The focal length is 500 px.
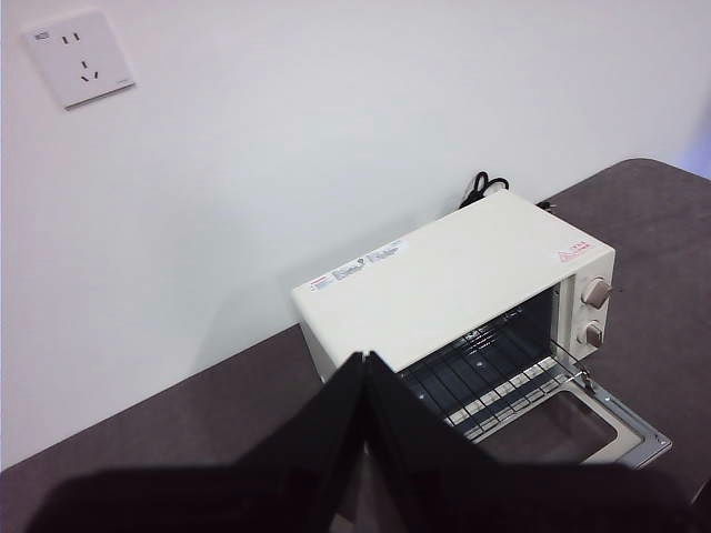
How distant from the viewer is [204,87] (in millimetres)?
661

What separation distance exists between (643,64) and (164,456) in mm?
1129

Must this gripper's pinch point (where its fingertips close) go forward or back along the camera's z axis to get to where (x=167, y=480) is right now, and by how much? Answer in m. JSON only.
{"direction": "back", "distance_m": 0.067}

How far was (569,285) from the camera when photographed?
1.988 feet

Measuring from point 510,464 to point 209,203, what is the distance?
28.99 inches

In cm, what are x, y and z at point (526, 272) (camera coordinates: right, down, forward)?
(19.2, 0.6, 59.9)

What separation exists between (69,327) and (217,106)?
1.273ft

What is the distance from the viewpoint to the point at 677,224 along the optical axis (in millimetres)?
926

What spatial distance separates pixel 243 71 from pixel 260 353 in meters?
0.473

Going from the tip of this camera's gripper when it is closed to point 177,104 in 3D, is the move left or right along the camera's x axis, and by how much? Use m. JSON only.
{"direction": "left", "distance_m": 0.243}

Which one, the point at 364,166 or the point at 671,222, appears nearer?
the point at 364,166

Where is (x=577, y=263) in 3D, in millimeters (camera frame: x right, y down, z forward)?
(251, -4, 595)

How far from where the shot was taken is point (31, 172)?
24.43 inches

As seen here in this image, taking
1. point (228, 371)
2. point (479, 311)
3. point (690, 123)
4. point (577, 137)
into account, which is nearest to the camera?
point (479, 311)

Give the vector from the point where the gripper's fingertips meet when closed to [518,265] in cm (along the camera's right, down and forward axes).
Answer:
(18.5, -3.1, 48.7)

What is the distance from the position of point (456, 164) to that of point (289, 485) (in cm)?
90.7

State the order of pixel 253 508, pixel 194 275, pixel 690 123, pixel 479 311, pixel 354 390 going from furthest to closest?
1. pixel 690 123
2. pixel 194 275
3. pixel 479 311
4. pixel 354 390
5. pixel 253 508

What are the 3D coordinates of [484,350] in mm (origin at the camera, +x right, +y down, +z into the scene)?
(176, 121, 733)

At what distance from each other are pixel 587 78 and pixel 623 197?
0.249 m

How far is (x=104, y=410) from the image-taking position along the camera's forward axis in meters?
0.844

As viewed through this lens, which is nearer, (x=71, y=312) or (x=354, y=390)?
(x=354, y=390)

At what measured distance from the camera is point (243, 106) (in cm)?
69.6

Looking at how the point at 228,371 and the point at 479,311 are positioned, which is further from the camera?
the point at 228,371

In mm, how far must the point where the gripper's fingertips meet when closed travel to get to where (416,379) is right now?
614

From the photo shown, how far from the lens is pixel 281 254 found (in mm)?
847

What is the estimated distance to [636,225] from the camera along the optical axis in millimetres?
947

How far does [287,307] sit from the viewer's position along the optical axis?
0.910m
